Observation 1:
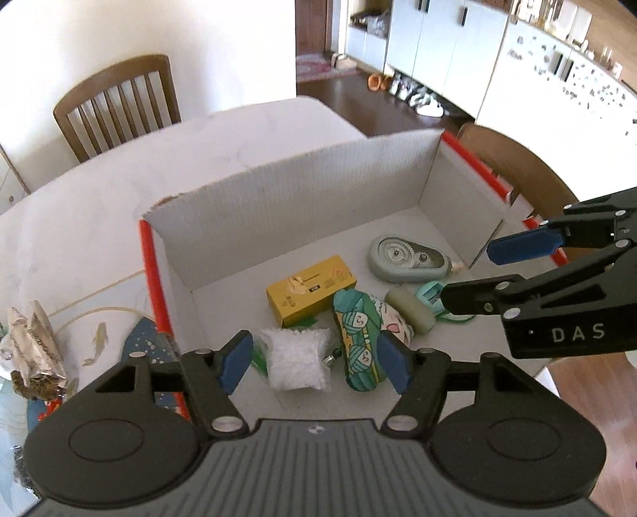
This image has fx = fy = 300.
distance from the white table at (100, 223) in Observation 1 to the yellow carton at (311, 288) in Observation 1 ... 11.9 in.
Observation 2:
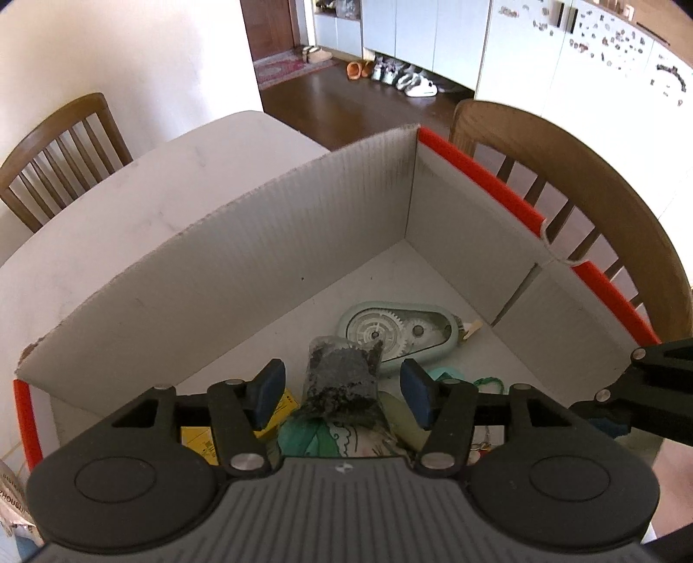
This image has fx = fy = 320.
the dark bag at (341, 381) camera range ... 6.4 in.
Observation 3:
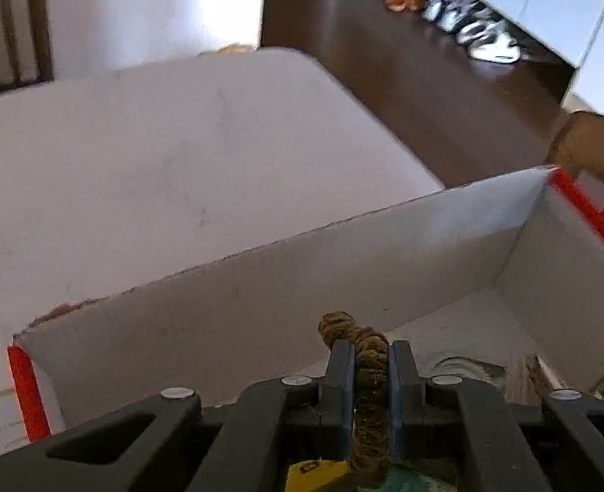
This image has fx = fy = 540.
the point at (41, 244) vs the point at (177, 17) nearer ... The point at (41, 244).
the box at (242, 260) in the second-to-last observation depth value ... 6.6 in.
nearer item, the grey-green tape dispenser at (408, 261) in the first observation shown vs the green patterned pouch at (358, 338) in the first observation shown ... The green patterned pouch.
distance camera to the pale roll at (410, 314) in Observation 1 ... 9.3 in.
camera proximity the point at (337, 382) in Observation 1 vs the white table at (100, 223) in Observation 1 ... The point at (337, 382) in Observation 1.
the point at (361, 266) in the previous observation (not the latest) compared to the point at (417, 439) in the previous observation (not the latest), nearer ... The point at (417, 439) in the previous observation (not the latest).
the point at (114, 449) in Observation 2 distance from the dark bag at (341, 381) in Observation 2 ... 4.8 in.
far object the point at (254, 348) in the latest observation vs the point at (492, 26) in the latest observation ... The point at (492, 26) in the latest observation.
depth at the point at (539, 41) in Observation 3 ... 75.3 in.
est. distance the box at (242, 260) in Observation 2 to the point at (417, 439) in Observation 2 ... 5.3 in.
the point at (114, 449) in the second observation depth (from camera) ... 2.1 in.
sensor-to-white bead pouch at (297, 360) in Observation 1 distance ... 8.2 in.
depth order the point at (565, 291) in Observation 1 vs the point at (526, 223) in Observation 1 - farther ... The point at (526, 223) in Observation 1.
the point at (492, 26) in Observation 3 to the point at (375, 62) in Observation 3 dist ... 21.6 in.
